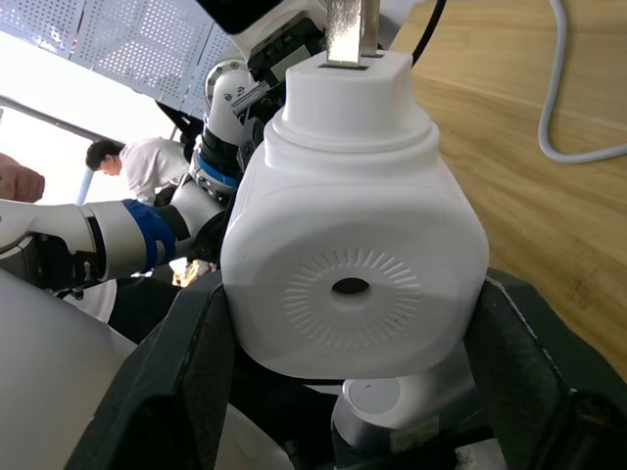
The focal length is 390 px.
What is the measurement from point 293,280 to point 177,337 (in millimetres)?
25

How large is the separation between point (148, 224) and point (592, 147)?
35.6cm

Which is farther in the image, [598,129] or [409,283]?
[598,129]

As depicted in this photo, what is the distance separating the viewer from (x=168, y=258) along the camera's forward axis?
33.4 centimetres

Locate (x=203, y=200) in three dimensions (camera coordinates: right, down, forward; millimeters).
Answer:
(-101, -32, 347)

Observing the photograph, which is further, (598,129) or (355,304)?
(598,129)

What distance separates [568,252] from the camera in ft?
0.916

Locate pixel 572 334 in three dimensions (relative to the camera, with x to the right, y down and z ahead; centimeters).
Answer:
(4.4, 1.7, 6.4)

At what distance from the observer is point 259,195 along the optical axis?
76mm

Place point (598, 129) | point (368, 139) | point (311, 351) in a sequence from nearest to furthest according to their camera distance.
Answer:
point (368, 139)
point (311, 351)
point (598, 129)

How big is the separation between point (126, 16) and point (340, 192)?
1.394 m

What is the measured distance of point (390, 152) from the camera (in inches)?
2.88

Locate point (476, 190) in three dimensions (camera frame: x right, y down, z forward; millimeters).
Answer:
(159, -44, 372)

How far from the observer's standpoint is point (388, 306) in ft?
0.280

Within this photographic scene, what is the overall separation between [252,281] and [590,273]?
0.276 meters

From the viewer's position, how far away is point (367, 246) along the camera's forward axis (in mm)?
75

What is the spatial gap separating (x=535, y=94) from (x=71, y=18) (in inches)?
51.30

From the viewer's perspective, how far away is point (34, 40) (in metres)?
1.112

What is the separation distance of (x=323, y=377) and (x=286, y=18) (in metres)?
0.168

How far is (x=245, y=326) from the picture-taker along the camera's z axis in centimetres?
8.9

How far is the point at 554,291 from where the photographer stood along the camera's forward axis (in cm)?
28.0

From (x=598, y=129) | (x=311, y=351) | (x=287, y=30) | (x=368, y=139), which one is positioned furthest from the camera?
(x=598, y=129)

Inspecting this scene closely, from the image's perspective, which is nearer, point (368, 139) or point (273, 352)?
point (368, 139)
